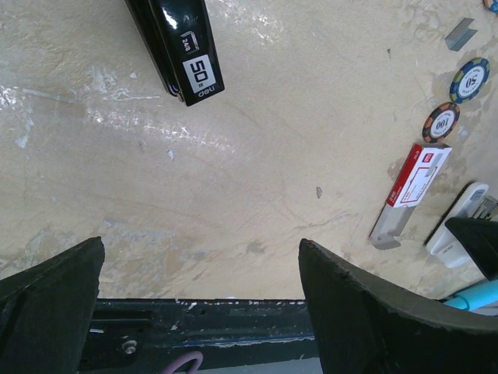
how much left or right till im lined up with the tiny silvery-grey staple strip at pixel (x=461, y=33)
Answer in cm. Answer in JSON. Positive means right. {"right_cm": 19.7}
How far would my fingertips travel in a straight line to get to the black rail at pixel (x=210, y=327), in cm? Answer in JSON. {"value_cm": 24.4}
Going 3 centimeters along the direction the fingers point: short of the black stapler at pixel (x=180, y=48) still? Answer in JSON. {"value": true}
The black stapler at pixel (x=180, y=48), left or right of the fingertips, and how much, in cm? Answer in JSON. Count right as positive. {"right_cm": -1.0}
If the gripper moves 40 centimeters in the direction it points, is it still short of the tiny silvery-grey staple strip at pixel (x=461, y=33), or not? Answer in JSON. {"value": false}
